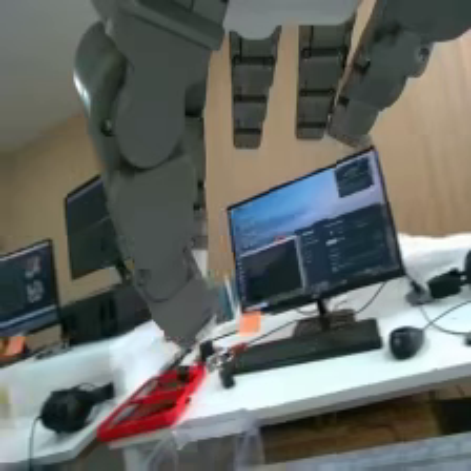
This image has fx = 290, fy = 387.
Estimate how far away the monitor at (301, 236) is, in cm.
95.5
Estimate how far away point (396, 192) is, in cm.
227.9
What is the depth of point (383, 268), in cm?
88.9
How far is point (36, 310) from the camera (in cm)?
140.5
